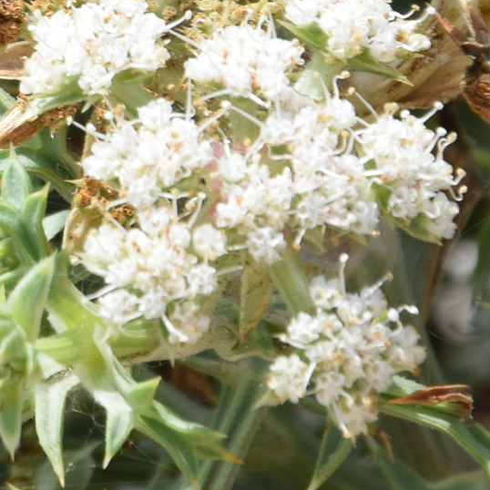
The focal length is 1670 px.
Measured from the camera, the white flower cluster at (250, 179) is 0.140 m away.
The distance between the lens and pixel (145, 12) is 0.146 m.
A straight line from the white flower cluster at (250, 179) to pixel (95, 365) would be 0.021 m long.
From the viewpoint of this photo, pixel (383, 157) is 0.141 m away.
The camera sees pixel (16, 56) at a depth of 0.150 m.
Seen from the camera, pixel (95, 365) lies at a depth of 0.142 m.
